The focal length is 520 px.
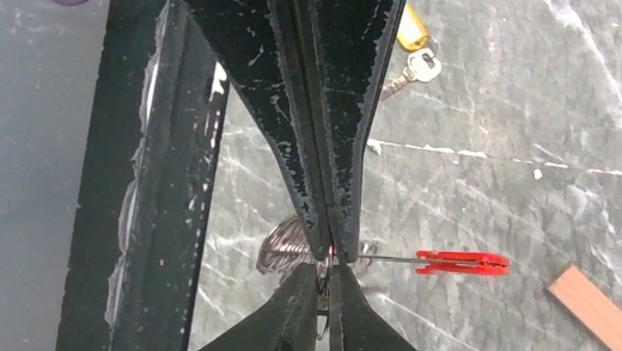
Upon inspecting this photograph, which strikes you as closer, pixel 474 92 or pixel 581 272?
pixel 581 272

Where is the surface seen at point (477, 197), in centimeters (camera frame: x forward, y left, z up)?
(39.1, -12.8, -1.7)

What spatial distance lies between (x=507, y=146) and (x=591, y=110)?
6.6 centimetres

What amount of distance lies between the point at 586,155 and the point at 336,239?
0.32m

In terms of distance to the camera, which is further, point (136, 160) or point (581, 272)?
point (136, 160)

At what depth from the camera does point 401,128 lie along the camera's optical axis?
1.345 feet

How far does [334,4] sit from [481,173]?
33.0cm

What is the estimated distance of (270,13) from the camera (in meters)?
0.09

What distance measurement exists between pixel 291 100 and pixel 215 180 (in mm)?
346

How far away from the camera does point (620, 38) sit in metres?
0.38

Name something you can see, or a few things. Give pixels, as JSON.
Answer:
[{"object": "red clip", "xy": [462, 264]}, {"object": "yellow-tagged key", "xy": [412, 28]}]

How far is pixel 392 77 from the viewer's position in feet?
1.36

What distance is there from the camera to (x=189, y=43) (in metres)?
0.46

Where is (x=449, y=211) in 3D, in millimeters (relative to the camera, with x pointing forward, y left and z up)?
(394, -107, -28)

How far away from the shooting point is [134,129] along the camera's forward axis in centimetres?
45.7

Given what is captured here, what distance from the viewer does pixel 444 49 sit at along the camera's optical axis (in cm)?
40.9

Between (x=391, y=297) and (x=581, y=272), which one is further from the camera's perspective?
(x=391, y=297)

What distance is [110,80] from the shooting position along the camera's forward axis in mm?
467
